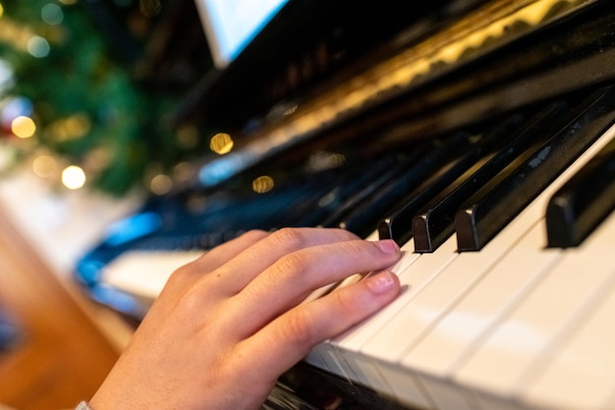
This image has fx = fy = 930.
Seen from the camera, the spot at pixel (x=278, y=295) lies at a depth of 37.9 cm.
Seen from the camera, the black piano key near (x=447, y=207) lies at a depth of 38.8 cm.
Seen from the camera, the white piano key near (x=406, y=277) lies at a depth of 36.7 cm.
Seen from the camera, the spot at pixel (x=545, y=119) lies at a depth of 41.0 cm.
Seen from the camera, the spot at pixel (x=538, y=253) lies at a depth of 32.4 cm.
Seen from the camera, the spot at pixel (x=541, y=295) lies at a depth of 30.2 cm.
